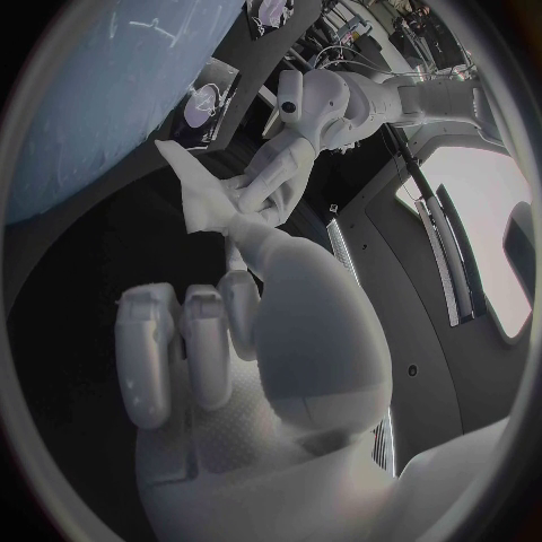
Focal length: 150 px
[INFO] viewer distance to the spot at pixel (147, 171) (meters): 0.237
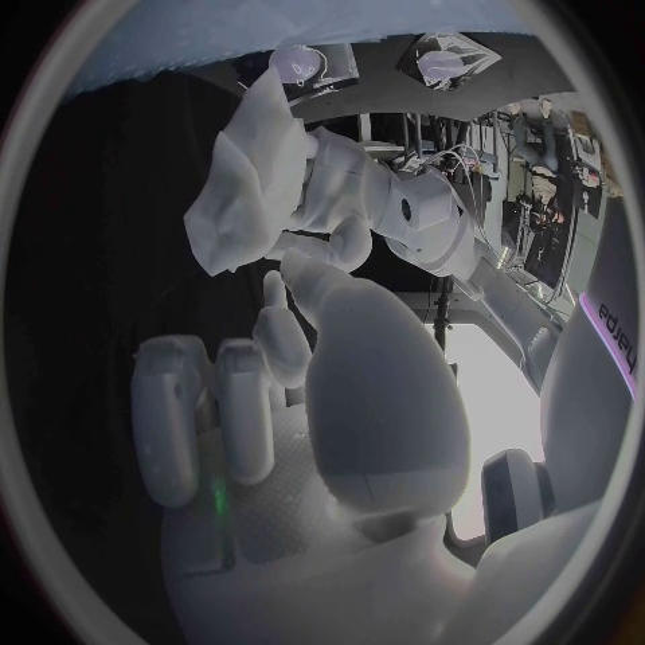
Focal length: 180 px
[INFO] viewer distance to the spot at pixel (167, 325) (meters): 0.412
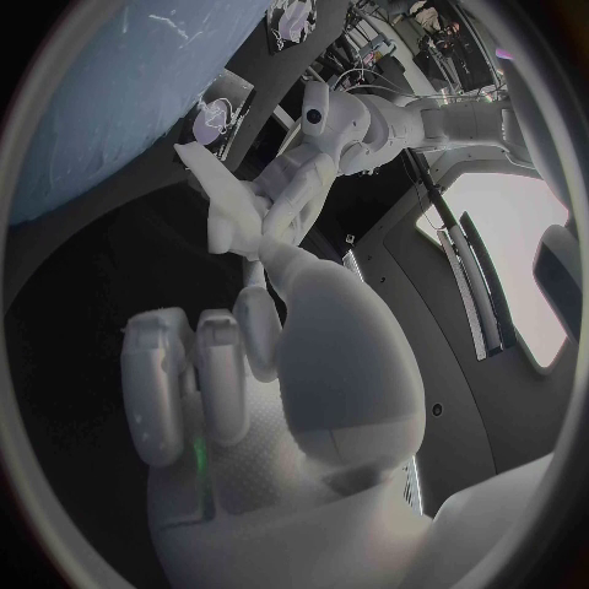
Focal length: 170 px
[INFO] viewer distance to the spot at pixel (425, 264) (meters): 1.575
